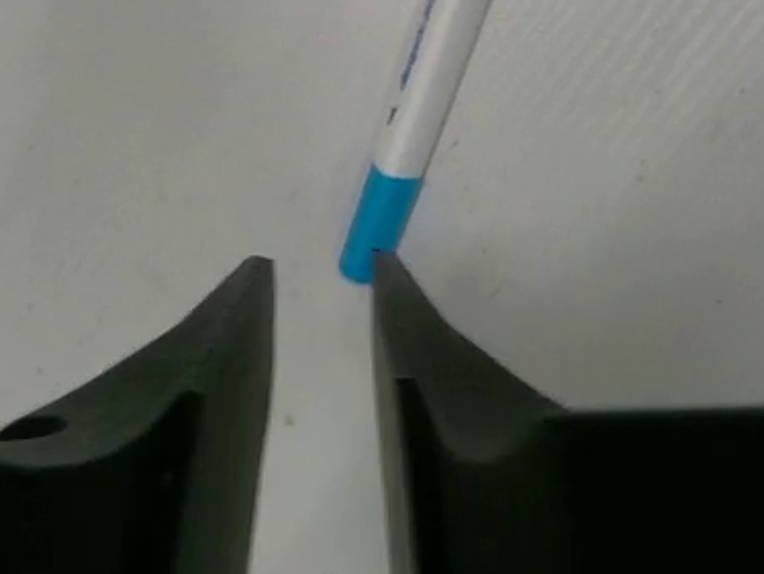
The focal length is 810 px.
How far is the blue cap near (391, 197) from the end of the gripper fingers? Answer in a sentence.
The separation between the fingertips and the blue cap near (391, 197) measures 2.2 in.
